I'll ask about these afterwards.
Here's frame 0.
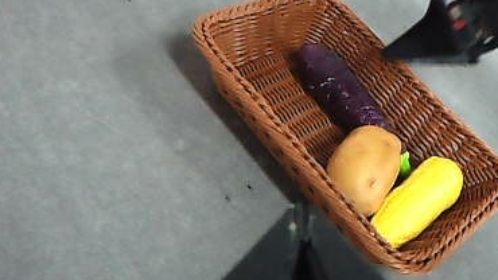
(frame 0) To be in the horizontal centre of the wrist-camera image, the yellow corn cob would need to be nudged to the left.
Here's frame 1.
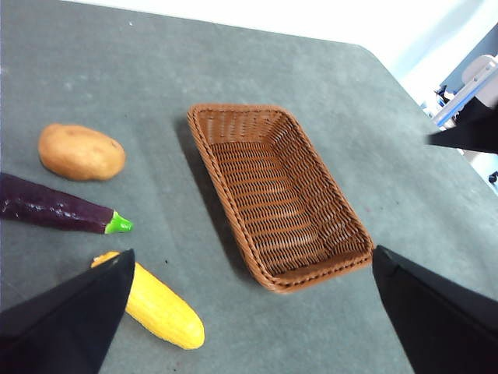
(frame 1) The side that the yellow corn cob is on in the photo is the left.
